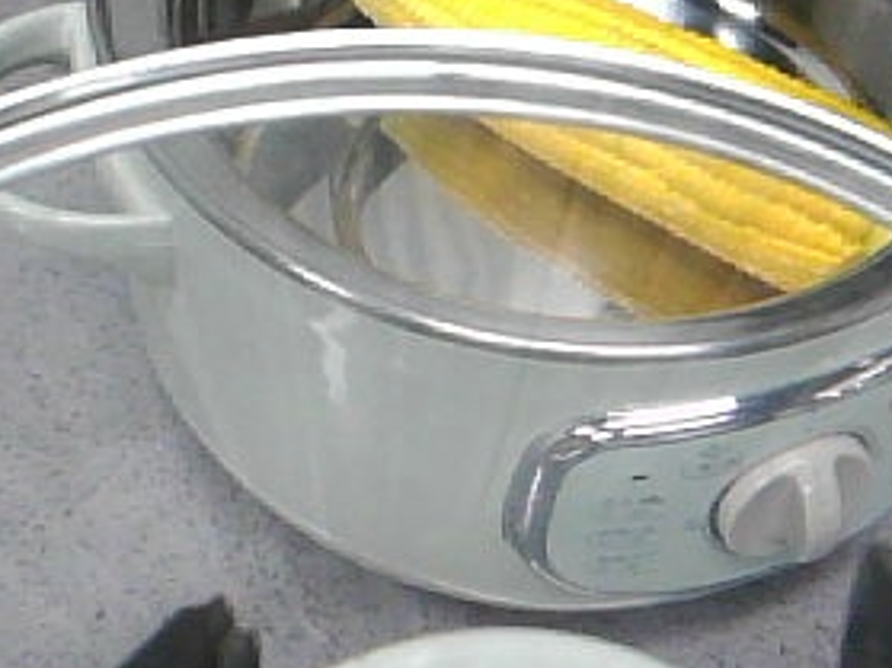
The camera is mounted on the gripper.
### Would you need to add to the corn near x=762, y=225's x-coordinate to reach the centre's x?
no

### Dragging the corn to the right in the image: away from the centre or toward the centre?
away from the centre

